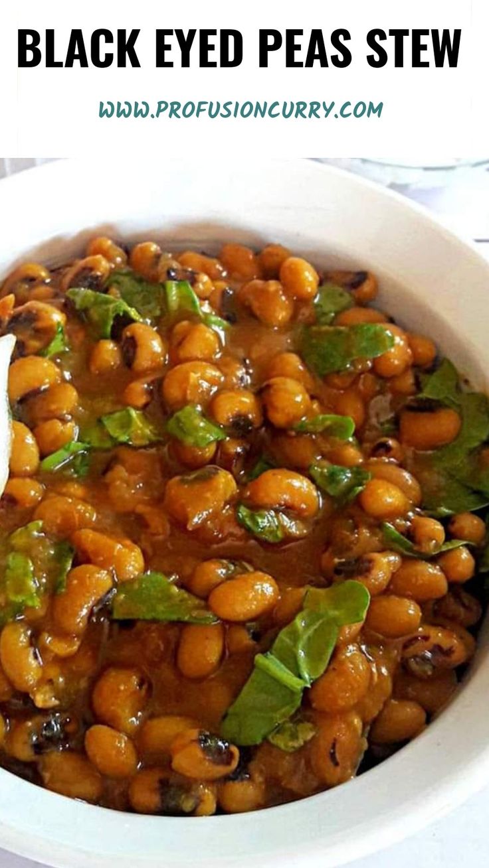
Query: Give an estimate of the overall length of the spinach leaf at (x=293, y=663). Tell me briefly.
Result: Approximately 31 millimeters.
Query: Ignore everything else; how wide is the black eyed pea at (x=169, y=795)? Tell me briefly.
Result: Probably around 7 millimeters.
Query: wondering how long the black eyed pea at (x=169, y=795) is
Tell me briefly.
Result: close to 13 millimeters
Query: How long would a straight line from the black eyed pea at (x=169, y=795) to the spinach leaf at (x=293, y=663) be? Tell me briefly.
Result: The distance is about 28 millimeters.
